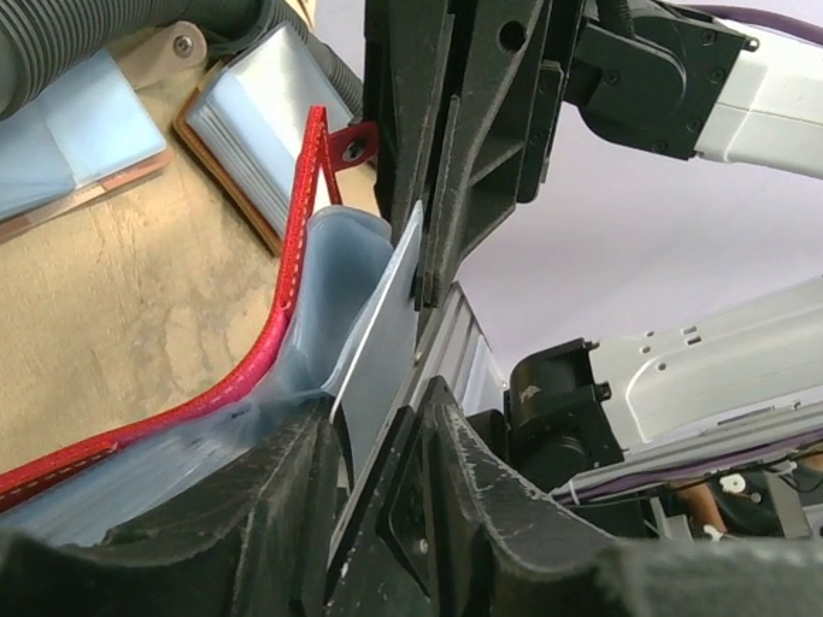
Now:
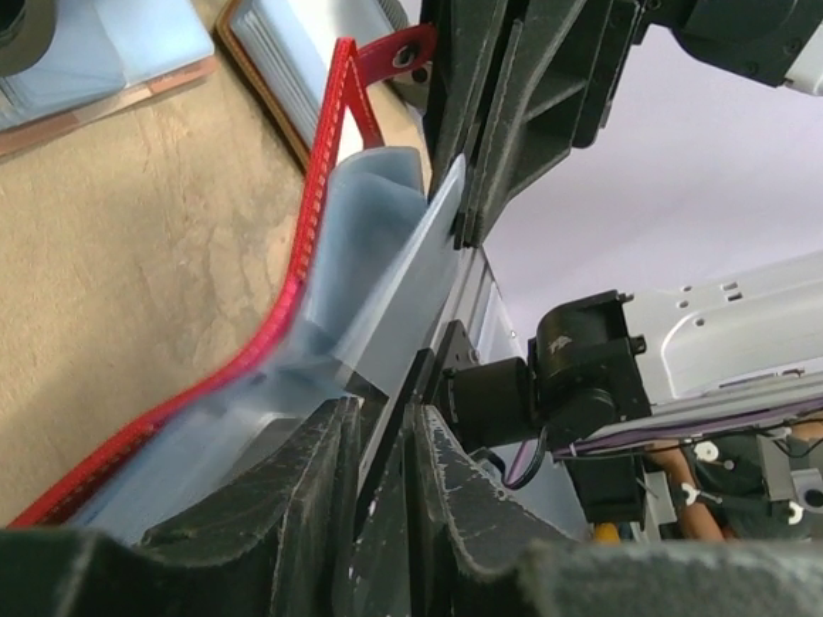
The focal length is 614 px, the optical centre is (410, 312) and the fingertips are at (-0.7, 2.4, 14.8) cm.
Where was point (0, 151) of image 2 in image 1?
out of view
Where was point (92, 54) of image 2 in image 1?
[40, 163]
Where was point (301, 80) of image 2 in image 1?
[258, 163]
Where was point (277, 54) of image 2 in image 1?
[233, 142]
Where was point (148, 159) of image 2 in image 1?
[102, 250]
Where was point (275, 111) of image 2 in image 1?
[235, 193]
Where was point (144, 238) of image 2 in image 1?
[96, 324]
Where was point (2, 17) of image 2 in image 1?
out of view
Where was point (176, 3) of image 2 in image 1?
[128, 107]
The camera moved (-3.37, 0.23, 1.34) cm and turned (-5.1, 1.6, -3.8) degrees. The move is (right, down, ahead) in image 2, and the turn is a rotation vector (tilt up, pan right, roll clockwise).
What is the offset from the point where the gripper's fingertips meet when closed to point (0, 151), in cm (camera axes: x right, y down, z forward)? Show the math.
In image 1: out of view, so can't triangulate
Estimated depth ~ 18.0 cm
Right of the camera ~ -12.2 cm
Down from the camera ~ -4.8 cm
From the fingertips = (right, down, depth) - fingertips = (-12.2, -4.8, 18.0) - (-0.7, 2.4, 14.8) = (-11.5, -7.2, 3.2) cm
If I closed now, would that point be between the fingertips? no
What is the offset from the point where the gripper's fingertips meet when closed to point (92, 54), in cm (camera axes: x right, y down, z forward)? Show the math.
In image 1: (40, 163)
Lens distortion: small
With the camera's turn undone = (40, 163) rotated by (5.1, -1.6, 3.8) degrees = (18, 74)
Disparity in x = 18 - 92 = -74 px
Pixels from centre = 18 - 410 = -392 px
Depth = (focal length * move right - pixels from centre * move ahead) / disparity = (614 * (-3.37) - (-392) * 1.34) / (-74) = (-2069.18 - (-525.28)) / (-74) = -1543.9 / (-74) = 20.9 cm
Right of the camera = (x - centre x) * depth / focal length = (92 - 410) * 20.9 / 614 = -10.8 cm
Down from the camera = (y - centre y) * depth / focal length = (54 - 312) * 20.9 / 614 = -8.8 cm
From the fingertips = (right, down, depth) - fingertips = (-10.8, -8.8, 20.9) - (-0.7, 2.4, 14.8) = (-10.1, -11.2, 6.1) cm
If I closed now, would that point be between the fingertips? no
